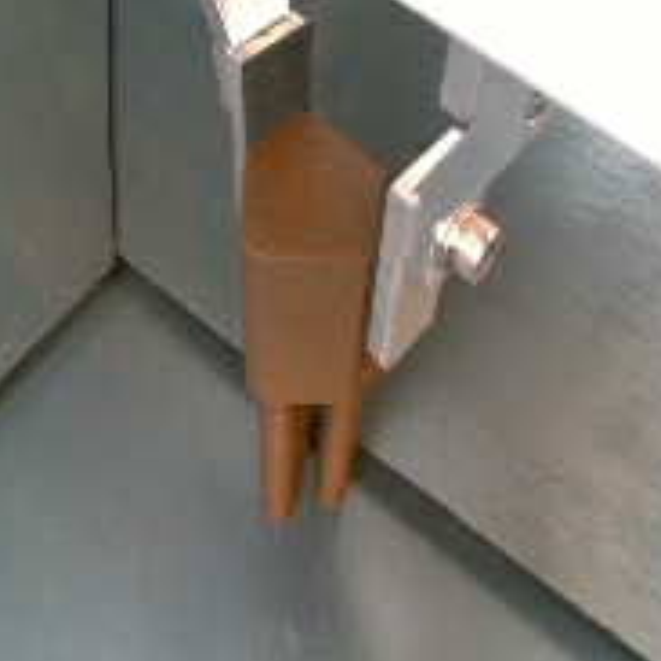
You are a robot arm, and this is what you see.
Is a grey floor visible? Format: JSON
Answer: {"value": true}
